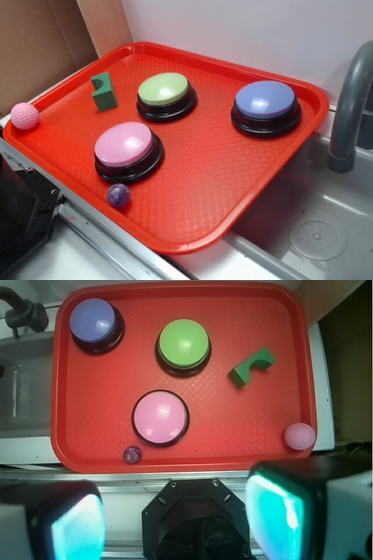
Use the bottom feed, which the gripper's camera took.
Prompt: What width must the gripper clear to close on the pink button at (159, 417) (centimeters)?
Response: 8.0 cm

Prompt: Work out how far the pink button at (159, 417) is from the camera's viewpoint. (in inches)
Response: About 10.5 in.

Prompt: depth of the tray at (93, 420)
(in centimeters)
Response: 30.1 cm, roughly.

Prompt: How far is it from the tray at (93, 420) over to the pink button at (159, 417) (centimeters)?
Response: Roughly 11.4 cm in a straight line.

